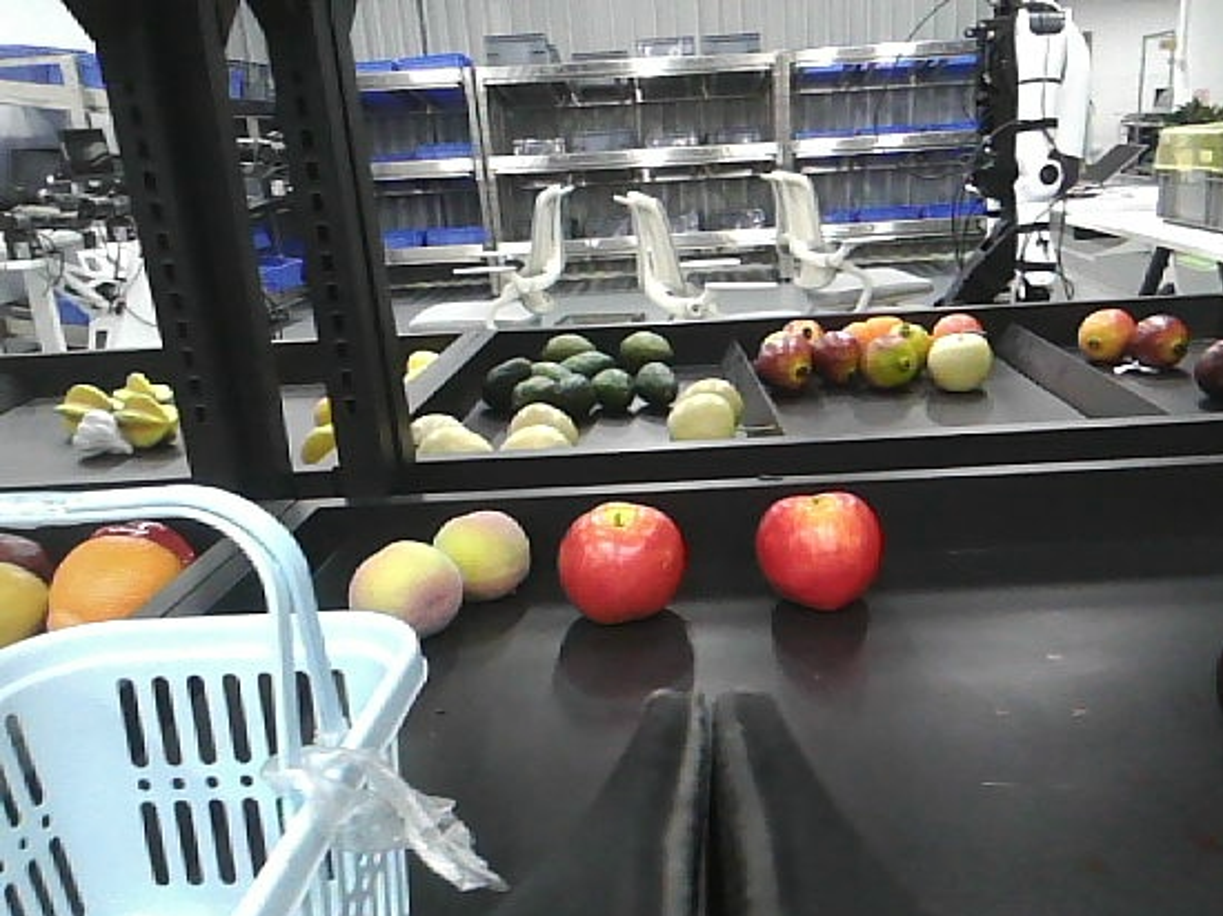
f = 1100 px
Question: Say the basket handle is blown leftward. Does it drift toward the middle or the edge of the image?
Answer: the edge

Question: Relative to the red round fruit at (817, 543), does the basket handle belong to the background or the foreground of the shot?
Answer: the foreground

Question: Shifting the basket handle which way, left or right in the camera view, would widen the horizontal gap between it and the red round fruit at (817, 543)?
Answer: left

Question: If a point cloud filter discards everything beyond a cutoff distance, which of the red round fruit at (817, 543) or the basket handle could survive while the other is cut?
Answer: the basket handle

